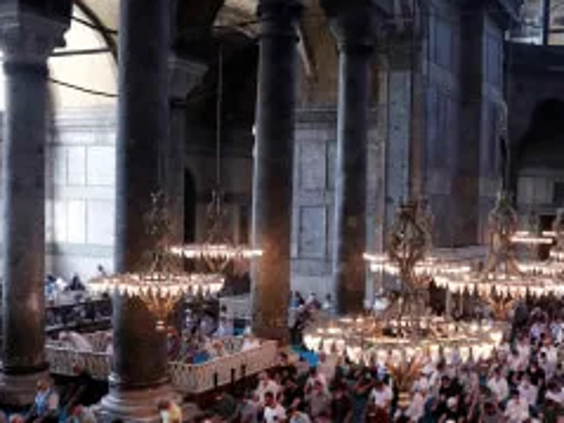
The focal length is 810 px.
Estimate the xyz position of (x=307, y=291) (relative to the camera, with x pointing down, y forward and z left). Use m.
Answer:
(1.85, 18.62, -0.64)

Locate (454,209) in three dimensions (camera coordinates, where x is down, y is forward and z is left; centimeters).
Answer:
(-6, 1756, -383)

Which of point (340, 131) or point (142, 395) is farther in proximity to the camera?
point (340, 131)

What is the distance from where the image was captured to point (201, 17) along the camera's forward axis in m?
15.7

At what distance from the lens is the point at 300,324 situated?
15.0 m

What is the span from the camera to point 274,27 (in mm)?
11739

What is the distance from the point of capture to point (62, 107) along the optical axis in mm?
21632

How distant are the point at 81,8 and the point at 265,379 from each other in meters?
11.1

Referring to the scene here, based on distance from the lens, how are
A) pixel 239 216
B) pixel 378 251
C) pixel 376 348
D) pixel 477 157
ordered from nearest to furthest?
pixel 376 348
pixel 378 251
pixel 477 157
pixel 239 216

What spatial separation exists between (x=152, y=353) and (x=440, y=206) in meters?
8.87

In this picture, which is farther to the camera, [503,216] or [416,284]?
[503,216]

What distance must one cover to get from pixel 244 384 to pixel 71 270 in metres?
11.5

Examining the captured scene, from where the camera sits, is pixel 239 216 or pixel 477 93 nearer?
pixel 477 93

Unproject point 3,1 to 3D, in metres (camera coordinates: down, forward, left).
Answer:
(-2.57, 11.12, 3.35)

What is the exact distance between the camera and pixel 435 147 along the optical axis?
16263 millimetres

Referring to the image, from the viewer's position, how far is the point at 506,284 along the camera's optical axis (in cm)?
781

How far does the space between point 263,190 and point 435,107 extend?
596cm

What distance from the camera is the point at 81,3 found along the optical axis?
18.4 metres

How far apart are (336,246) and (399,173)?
2.57 m

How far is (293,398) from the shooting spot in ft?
33.0

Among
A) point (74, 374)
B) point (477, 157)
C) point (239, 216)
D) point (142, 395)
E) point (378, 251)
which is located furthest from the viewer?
point (239, 216)

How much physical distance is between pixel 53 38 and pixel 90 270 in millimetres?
11019

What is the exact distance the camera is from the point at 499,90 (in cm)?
2012
